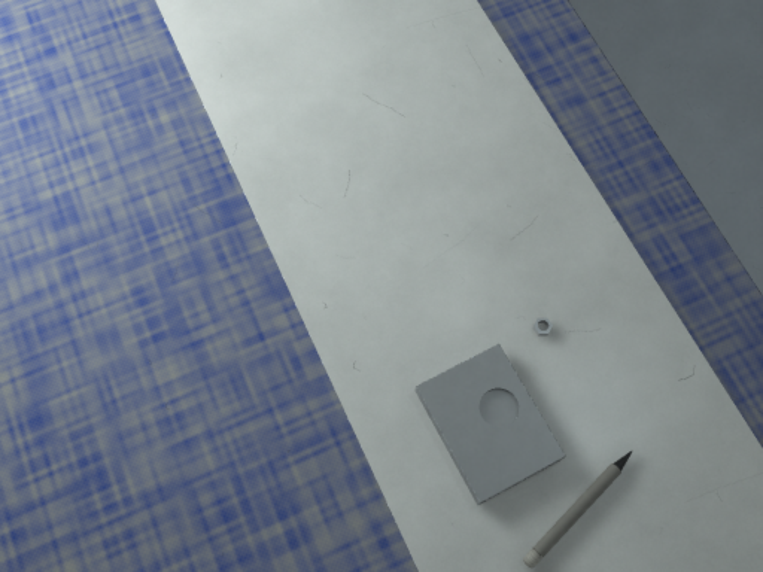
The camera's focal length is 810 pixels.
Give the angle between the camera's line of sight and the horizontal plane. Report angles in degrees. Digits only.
69
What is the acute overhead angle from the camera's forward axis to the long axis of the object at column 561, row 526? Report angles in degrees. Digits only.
47
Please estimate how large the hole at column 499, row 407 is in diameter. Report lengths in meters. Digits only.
0.02
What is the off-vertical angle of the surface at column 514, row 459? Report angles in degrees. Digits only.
90
